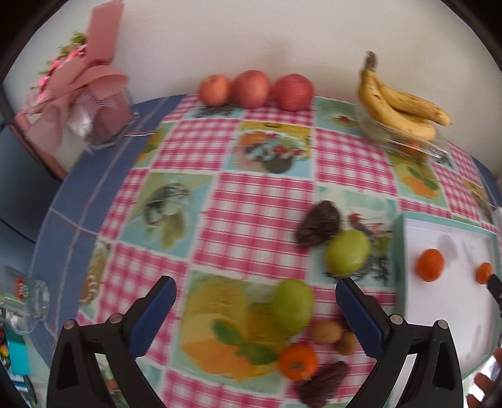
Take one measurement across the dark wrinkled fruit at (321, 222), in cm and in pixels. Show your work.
Physical size ~ 5.1 cm
Endpoints: (297, 242), (337, 210)
Size in pixels = sqrt((337 - 297)**2 + (242 - 210)**2) = 51 px
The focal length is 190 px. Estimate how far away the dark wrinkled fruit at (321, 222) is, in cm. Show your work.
Distance = focal length * physical size / size in pixels = 190 * 5.1 / 51 = 19.0 cm
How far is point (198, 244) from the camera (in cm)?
20.6
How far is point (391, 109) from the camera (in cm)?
19.4
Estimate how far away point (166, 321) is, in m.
0.169
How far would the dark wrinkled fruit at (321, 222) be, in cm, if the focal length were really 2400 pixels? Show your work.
Distance = focal length * physical size / size in pixels = 2400 * 5.1 / 51 = 240.0 cm
